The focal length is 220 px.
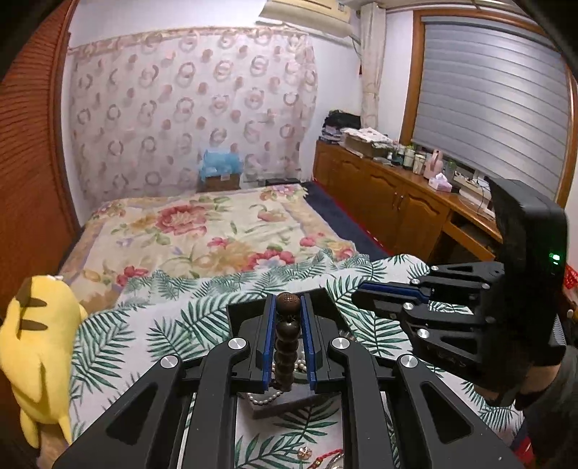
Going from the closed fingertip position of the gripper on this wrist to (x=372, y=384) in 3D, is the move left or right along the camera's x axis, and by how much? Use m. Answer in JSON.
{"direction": "right", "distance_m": 0.027}

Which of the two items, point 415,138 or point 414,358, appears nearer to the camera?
point 414,358

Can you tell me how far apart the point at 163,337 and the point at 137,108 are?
6.328 feet

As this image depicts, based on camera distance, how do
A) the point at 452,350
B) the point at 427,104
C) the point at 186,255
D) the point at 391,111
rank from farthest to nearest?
the point at 391,111 → the point at 427,104 → the point at 186,255 → the point at 452,350

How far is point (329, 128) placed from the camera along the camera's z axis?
1986mm

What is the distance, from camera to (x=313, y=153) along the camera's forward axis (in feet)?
7.225

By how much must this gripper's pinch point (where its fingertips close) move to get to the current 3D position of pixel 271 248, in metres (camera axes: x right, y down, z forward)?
(-0.067, -0.023, 0.767)

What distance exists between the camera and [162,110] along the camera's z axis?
1.366 meters

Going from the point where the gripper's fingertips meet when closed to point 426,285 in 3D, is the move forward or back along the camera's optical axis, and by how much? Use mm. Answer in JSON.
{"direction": "forward", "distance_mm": 22}

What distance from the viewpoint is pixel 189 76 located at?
1302 mm

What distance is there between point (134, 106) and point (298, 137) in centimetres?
157.2

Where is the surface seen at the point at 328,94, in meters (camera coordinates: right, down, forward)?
(0.408, -1.534, 1.850)

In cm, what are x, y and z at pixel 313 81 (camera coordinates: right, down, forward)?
(23.4, -157.5, 170.3)

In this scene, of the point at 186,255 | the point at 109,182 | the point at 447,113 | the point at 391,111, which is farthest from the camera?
the point at 391,111

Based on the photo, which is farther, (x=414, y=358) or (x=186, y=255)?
(x=186, y=255)

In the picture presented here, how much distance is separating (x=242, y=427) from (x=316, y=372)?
19.1 cm

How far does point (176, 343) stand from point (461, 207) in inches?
56.73

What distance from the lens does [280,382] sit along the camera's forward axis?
0.143 m

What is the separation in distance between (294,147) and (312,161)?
0.289m

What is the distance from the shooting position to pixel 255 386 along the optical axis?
6.6 cm

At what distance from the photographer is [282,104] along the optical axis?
68.85 inches

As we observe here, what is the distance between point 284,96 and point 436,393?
218.5cm

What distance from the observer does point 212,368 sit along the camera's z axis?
6.3 centimetres

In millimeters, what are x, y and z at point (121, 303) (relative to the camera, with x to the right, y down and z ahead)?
(-527, 184, 537)

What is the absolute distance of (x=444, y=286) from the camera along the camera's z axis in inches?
5.61

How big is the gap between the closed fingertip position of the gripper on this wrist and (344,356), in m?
0.062
